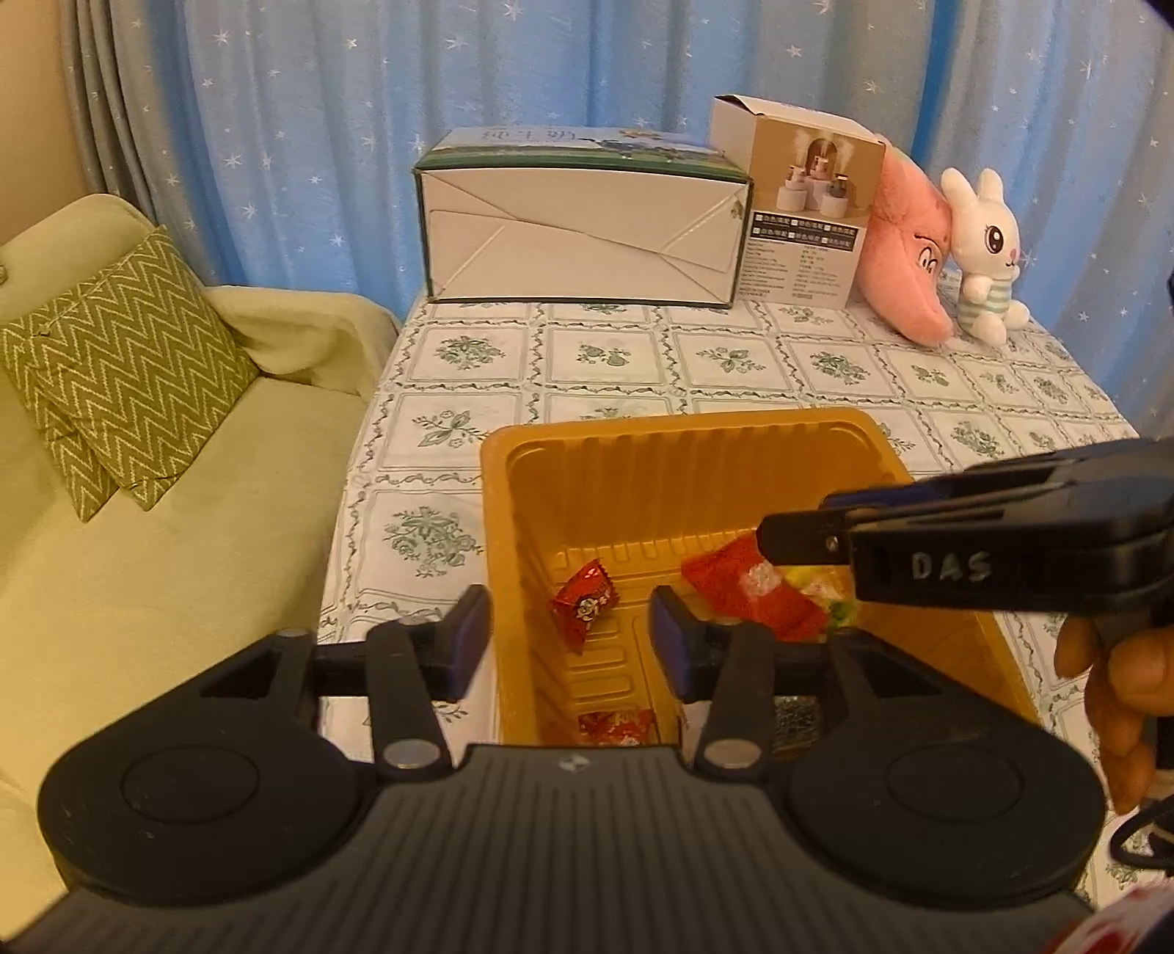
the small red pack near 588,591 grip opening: 2.0 cm.
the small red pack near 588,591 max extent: 3.3 cm.
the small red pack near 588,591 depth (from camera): 23.3 cm.
